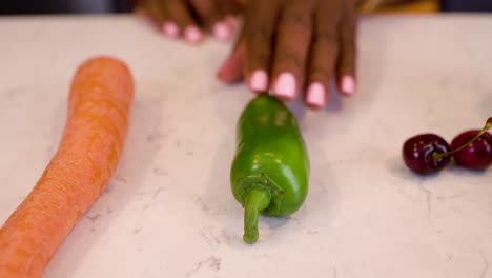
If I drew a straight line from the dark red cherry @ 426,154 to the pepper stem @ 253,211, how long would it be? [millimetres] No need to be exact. 103
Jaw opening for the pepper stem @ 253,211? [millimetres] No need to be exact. 7
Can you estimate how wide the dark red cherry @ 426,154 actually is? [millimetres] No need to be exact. 24
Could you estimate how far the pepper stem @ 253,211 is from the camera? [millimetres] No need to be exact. 440
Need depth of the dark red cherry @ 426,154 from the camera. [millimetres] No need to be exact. 485
